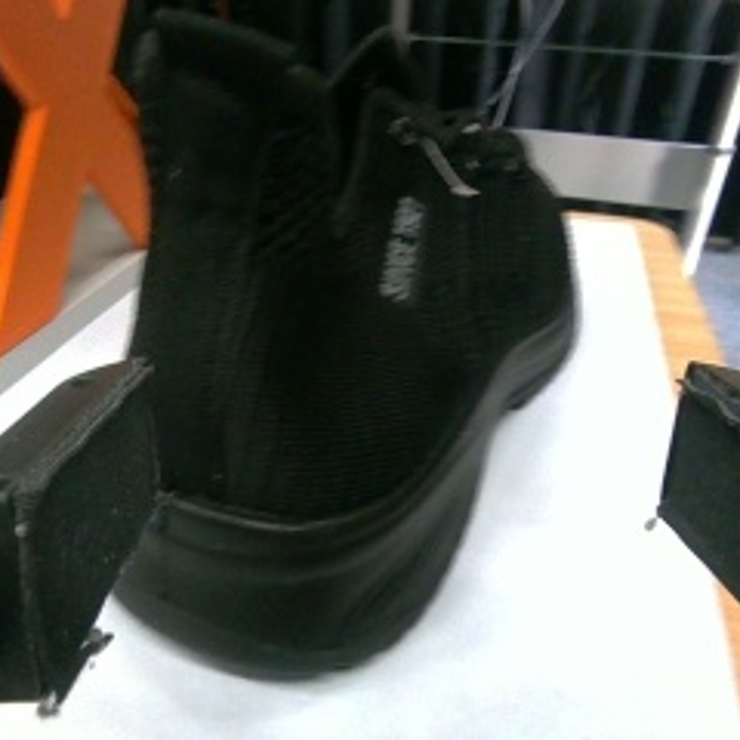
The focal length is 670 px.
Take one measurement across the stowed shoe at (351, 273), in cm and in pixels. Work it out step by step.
Real size ~ 15.6 cm
Edges: (337, 667), (360, 54)
Apparent size = sqrt((360 - 337)**2 + (667 - 54)**2) = 613 px
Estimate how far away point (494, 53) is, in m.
1.859
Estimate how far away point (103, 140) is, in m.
0.265
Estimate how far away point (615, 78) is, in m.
1.814
